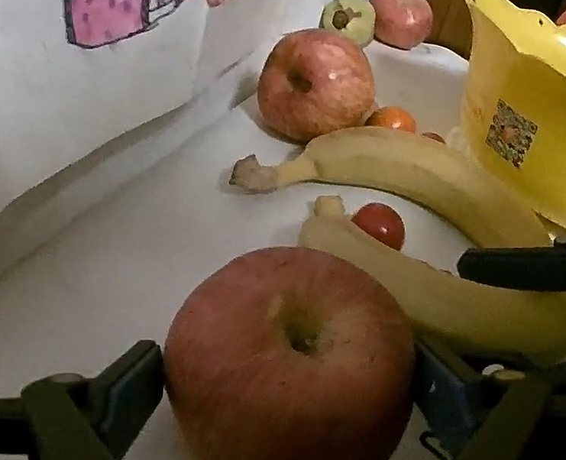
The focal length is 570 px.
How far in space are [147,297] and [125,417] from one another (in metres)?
0.098

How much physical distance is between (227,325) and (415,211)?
0.189 meters

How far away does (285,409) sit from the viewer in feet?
0.390

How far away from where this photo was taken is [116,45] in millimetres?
192

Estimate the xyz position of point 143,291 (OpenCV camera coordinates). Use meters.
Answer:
(-0.052, 0.023, 0.207)

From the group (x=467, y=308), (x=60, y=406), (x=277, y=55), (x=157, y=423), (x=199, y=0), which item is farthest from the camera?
(x=277, y=55)

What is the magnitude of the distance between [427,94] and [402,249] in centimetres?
22.9

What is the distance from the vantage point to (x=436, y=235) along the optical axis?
288 mm

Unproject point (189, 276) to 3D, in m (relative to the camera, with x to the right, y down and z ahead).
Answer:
(-0.036, 0.018, 0.219)

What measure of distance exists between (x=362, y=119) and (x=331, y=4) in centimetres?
20.3

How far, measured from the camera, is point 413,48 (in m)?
0.550

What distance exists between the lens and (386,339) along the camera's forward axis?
0.137m

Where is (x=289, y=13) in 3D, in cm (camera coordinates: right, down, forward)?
(0.5, -15.0, 37.3)

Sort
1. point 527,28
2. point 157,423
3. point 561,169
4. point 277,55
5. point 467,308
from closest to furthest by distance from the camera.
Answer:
point 157,423
point 467,308
point 561,169
point 277,55
point 527,28

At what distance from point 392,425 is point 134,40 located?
16.2 centimetres

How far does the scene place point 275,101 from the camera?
310 mm

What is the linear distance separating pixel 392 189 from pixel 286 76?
0.085 meters

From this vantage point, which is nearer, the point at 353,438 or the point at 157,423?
the point at 353,438

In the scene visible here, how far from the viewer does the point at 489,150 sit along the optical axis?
314mm

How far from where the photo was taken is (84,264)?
0.209 metres

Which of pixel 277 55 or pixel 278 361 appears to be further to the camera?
pixel 277 55

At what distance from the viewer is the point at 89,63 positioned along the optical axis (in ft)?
0.600

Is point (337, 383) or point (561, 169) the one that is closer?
point (337, 383)
